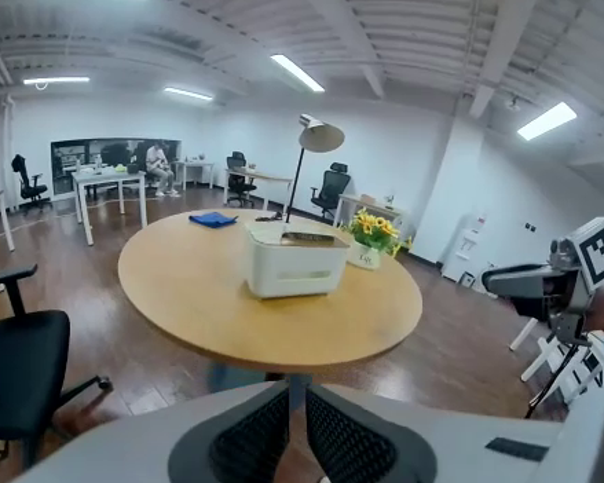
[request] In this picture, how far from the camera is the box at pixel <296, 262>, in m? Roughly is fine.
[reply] Approx. 0.37 m
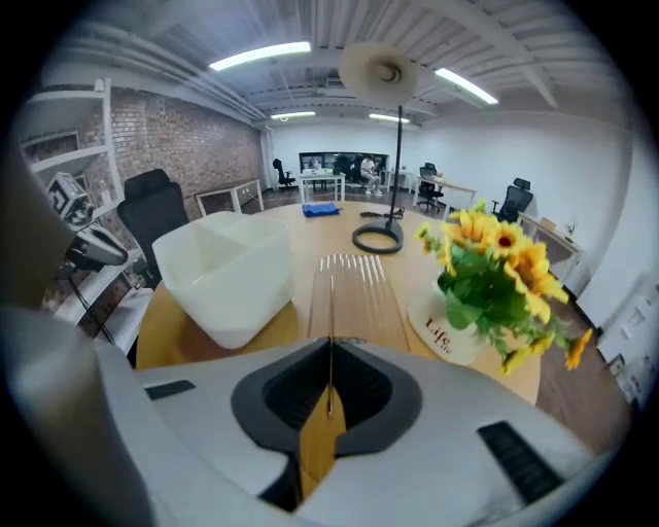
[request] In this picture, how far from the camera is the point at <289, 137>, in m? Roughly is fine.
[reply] Approx. 4.21 m
